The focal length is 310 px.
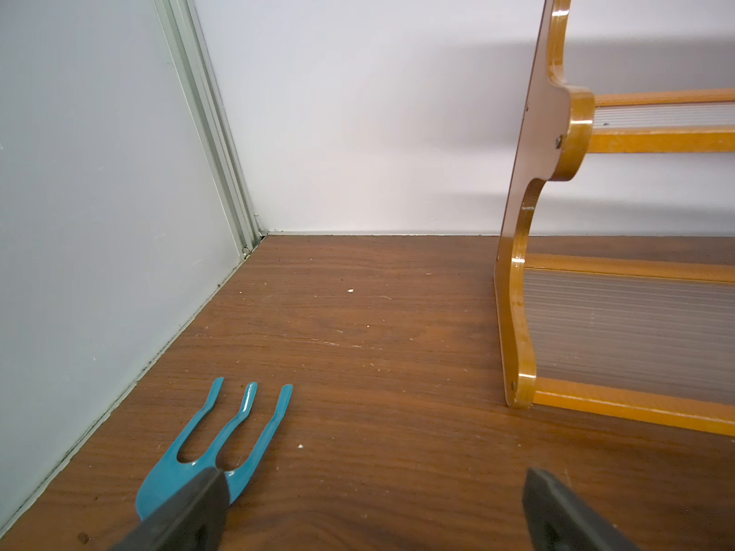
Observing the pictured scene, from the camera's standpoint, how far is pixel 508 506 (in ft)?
0.554

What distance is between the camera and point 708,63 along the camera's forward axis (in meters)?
0.340

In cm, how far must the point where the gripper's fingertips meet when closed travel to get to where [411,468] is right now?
12.0

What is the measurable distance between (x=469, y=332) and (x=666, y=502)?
0.159 meters

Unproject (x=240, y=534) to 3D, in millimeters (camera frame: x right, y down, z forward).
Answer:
(-72, 138, 167)

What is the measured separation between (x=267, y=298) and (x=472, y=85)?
0.348m

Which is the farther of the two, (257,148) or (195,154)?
(257,148)

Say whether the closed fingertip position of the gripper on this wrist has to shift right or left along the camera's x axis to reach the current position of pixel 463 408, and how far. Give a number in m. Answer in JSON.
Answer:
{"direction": "right", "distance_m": 0.070}

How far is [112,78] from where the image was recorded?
31.6 cm

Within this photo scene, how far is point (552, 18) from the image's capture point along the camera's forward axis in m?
0.209

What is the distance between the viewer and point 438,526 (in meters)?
0.164

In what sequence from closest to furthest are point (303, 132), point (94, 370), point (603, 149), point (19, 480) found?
point (603, 149)
point (19, 480)
point (94, 370)
point (303, 132)

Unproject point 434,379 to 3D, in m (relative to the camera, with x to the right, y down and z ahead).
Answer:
(0.055, 0.080, 0.247)

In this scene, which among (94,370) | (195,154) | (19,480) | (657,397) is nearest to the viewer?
(657,397)

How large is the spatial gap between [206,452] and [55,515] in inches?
3.81

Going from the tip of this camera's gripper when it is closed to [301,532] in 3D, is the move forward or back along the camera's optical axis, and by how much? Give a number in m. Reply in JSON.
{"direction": "forward", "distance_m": 0.074}

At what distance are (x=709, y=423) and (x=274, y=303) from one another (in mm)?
363

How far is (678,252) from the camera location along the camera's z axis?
1.218ft

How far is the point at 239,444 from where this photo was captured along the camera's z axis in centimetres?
21.4

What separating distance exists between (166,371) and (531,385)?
1.012 feet

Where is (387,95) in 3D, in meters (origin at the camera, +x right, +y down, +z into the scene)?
(0.026, -0.218, 0.419)

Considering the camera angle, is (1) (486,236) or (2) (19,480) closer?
(2) (19,480)

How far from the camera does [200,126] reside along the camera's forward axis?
0.417m

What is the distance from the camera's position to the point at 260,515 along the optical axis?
17.4 cm

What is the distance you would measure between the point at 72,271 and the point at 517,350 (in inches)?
14.83

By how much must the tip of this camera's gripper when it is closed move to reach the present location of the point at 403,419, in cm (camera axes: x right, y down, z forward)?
(2.5, 4.2, 12.9)

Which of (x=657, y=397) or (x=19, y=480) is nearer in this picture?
(x=657, y=397)
